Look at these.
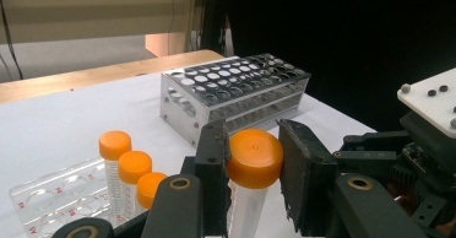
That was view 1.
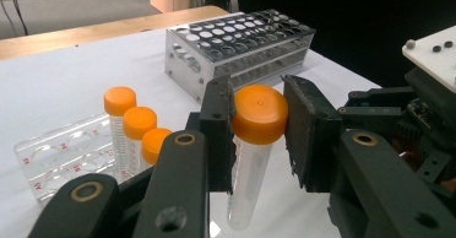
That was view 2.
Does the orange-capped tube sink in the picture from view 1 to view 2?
No
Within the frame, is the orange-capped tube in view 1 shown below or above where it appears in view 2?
Below
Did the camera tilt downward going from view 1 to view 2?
Yes
